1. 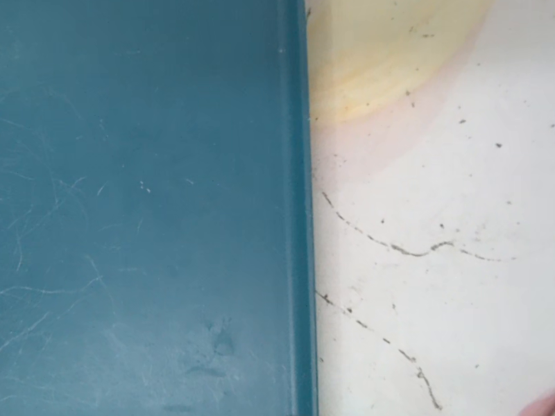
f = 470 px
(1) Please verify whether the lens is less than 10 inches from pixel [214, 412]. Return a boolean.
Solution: True
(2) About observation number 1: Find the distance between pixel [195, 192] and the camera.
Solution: Roughly 7.8 inches from the viewpoint.
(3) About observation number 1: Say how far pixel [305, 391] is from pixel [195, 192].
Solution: It's about 3.7 inches.
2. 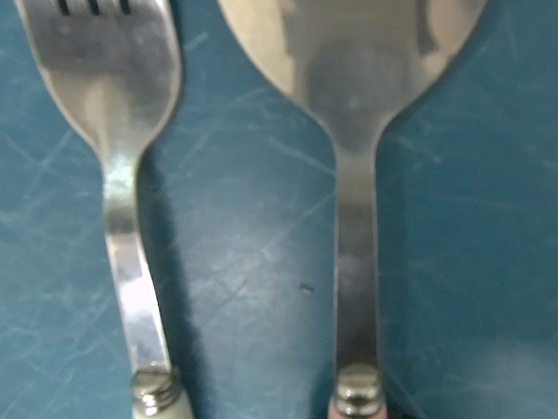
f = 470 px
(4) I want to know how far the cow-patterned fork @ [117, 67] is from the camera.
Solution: The depth is 3.1 inches.
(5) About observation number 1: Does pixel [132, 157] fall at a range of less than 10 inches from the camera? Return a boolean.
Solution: True
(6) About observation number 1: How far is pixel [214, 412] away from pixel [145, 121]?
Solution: Straight line: 5.0 inches.
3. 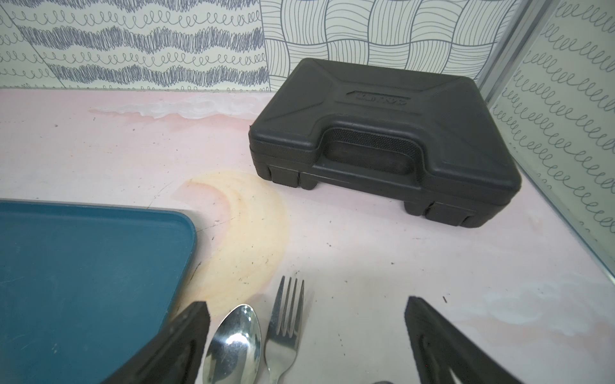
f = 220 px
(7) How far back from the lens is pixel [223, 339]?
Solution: Roughly 5.3 inches from the viewpoint.
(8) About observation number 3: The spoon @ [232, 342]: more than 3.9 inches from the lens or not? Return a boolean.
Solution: True
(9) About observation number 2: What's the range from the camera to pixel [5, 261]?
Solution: I'd estimate 4.1 inches.
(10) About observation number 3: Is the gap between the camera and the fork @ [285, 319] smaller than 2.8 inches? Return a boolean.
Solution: False
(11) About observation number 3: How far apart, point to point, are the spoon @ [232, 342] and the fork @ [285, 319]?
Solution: Around 1.5 inches, point to point.
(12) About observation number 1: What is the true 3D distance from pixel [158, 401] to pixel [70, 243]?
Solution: ~3.1 inches
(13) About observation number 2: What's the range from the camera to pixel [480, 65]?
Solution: 2.6 inches from the camera.
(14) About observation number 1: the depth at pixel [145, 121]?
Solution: 7.6 inches or so.
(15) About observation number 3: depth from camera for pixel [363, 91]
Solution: The camera is 9.8 inches from pixel [363, 91].
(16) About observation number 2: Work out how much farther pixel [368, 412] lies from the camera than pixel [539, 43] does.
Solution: Around 0.8 inches, I think.
